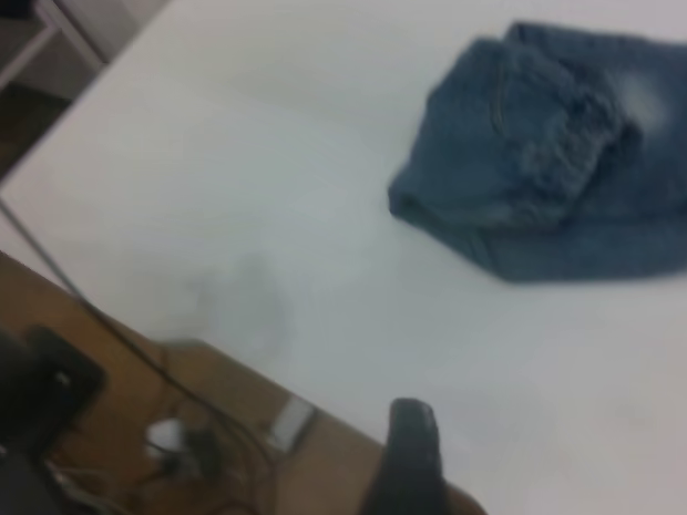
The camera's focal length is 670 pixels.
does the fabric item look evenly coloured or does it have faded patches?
it has some lighter, faded-looking patches.

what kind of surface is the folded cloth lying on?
a white tabletop

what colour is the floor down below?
the floor is brown.

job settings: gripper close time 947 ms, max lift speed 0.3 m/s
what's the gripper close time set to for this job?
947 ms

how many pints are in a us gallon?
there are 8 us pints in a us gallon.

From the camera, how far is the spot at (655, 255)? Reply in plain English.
The spot at (655, 255) has a depth from the camera of 23.0 inches.

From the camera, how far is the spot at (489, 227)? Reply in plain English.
The z-distance from the camera to the spot at (489, 227) is 24.5 inches.

